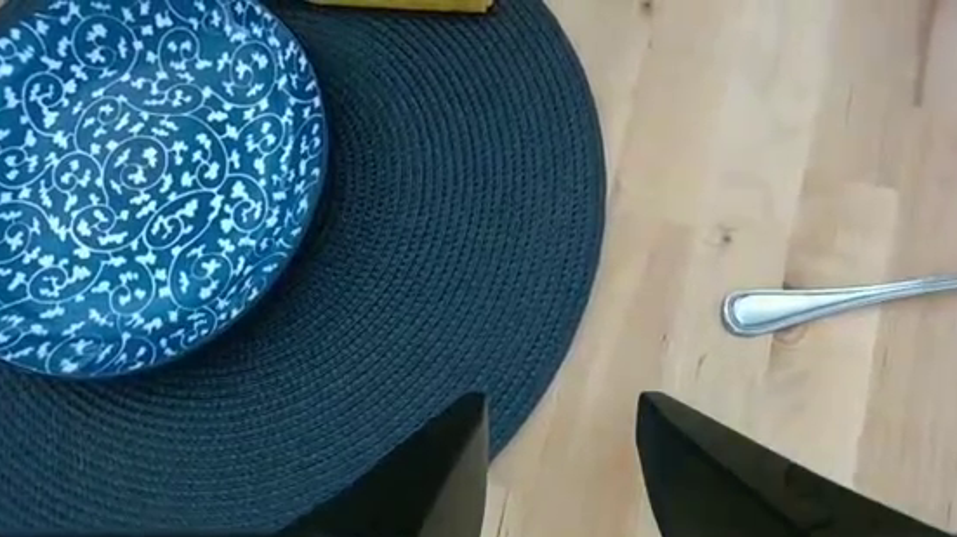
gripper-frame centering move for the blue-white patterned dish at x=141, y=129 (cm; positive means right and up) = [-20.6, 4.6]
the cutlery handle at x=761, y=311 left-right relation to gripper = right
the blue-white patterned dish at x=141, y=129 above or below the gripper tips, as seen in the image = above
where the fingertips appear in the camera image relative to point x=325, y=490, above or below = above
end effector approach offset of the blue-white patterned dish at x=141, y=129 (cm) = 21.2
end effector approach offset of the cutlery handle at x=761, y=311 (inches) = 5.6
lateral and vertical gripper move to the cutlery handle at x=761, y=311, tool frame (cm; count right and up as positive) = [10.3, -3.1]
